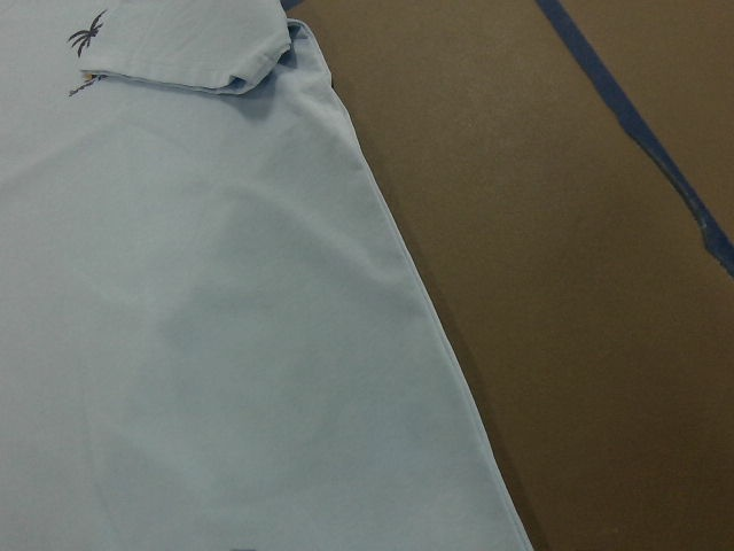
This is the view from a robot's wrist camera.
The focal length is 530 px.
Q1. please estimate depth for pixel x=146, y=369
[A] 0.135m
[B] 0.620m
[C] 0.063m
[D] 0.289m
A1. D

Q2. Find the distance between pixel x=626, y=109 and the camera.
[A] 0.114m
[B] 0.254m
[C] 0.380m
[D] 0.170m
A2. B

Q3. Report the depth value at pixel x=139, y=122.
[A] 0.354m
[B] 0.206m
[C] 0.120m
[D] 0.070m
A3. A

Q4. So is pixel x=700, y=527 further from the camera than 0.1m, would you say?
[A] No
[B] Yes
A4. B

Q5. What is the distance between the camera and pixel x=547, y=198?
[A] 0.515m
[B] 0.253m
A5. B

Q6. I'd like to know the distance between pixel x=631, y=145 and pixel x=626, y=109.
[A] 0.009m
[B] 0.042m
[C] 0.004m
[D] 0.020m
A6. D

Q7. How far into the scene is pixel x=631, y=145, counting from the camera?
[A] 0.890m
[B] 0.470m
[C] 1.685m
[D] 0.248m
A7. D

